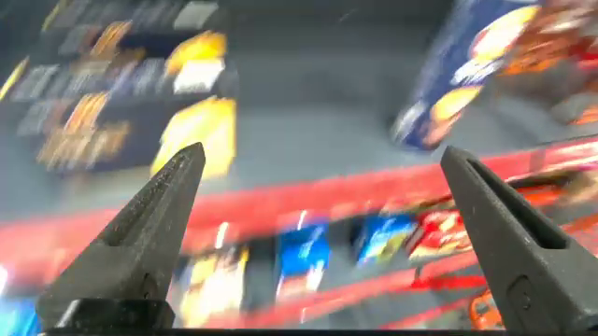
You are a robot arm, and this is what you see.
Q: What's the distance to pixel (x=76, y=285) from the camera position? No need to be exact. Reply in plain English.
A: Its depth is about 7 cm.
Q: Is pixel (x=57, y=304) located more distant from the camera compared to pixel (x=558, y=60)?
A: no
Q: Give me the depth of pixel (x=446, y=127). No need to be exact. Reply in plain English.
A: The depth is 36 cm.
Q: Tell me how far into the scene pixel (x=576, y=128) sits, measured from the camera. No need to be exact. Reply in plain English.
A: I'd estimate 49 cm.
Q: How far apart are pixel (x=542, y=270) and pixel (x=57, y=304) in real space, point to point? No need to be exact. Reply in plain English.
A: Roughly 11 cm.
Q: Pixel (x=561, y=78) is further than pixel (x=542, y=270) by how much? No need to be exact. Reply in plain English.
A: Roughly 50 cm.
